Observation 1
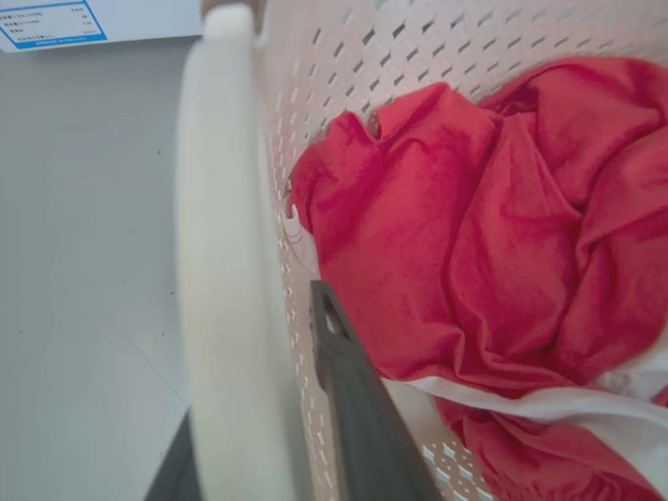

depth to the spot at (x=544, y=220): 18 centimeters.
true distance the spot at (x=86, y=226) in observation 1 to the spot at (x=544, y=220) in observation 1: 26 centimeters.
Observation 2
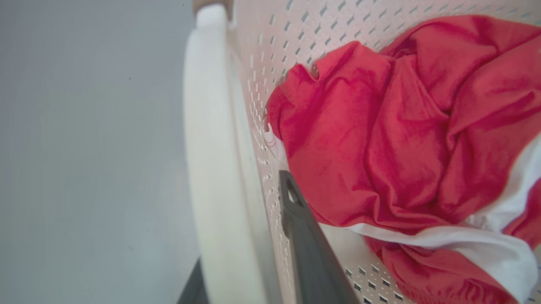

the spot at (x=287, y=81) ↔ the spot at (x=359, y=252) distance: 16 centimeters.
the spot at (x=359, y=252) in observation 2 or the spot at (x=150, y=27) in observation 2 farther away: The spot at (x=150, y=27) in observation 2.
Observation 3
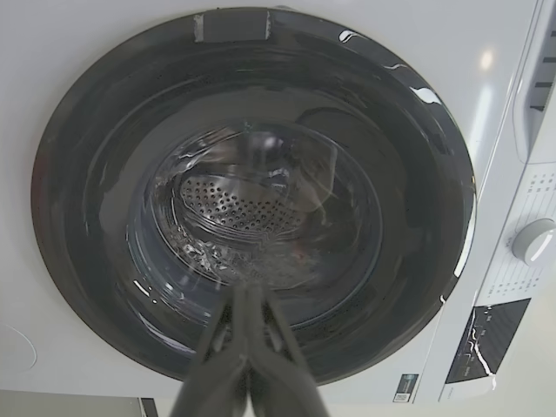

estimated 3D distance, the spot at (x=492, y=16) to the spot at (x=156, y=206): 42 centimeters.
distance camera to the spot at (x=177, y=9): 42 centimeters.
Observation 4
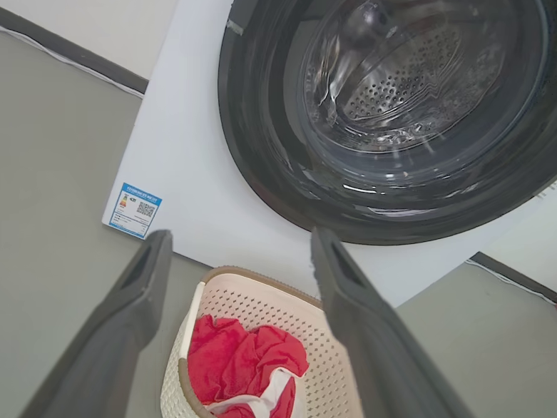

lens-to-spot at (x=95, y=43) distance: 105 centimeters.
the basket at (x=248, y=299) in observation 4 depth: 62 centimeters.
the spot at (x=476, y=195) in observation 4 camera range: 57 centimeters.
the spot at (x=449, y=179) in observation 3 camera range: 48 centimeters.
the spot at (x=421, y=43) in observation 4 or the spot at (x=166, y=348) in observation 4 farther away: The spot at (x=166, y=348) in observation 4.
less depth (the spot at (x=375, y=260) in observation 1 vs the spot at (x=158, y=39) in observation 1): The spot at (x=375, y=260) in observation 1.
